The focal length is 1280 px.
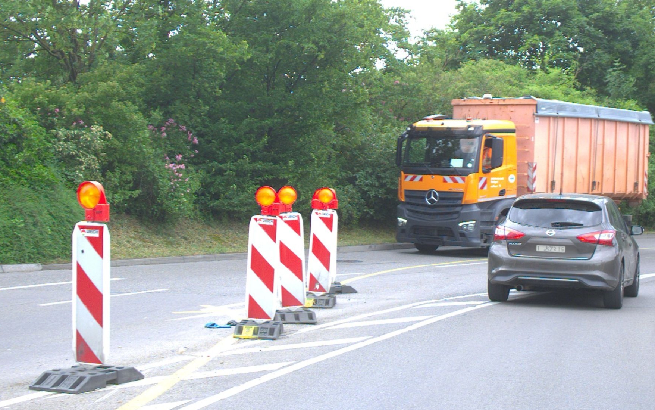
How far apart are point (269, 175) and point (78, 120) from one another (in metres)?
7.48

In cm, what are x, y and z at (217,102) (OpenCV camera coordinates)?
(-257, -239, 2995)

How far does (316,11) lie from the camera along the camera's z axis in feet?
98.3

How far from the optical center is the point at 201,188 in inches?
1093

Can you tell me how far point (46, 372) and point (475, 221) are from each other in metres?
20.8

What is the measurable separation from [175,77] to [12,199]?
653 cm

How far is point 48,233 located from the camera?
71.1 ft

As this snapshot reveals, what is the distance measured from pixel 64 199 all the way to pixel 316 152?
35.4 feet

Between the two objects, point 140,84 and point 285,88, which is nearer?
point 140,84

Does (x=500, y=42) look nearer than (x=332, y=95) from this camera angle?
No

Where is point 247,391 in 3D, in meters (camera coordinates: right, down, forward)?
(-0.57, 1.32, 9.09)

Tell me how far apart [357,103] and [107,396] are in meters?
23.5

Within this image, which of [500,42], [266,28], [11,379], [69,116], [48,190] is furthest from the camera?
[500,42]

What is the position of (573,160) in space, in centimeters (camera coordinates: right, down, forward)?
(621, -111, 3224)

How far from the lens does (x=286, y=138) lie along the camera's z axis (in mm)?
32430

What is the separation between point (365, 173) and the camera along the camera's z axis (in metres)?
35.1

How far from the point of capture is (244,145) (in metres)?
30.2

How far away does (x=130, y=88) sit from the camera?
84.5 feet

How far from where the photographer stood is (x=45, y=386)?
9.01m

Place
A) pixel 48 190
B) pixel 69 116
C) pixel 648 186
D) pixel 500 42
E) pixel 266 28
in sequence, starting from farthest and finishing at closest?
pixel 500 42, pixel 648 186, pixel 266 28, pixel 69 116, pixel 48 190

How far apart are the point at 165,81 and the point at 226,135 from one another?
3.14 m

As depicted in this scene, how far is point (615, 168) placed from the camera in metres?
34.1

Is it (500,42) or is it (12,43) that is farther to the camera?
(500,42)
